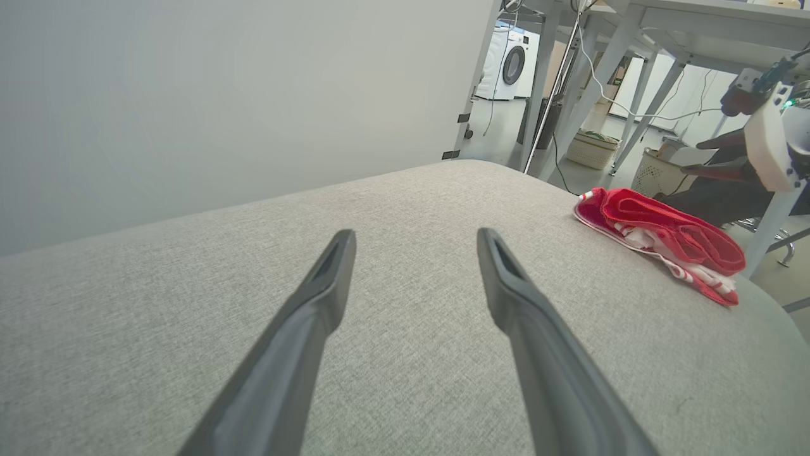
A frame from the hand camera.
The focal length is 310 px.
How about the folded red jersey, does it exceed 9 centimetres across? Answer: No
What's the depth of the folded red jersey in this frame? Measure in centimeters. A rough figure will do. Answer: 32 centimetres
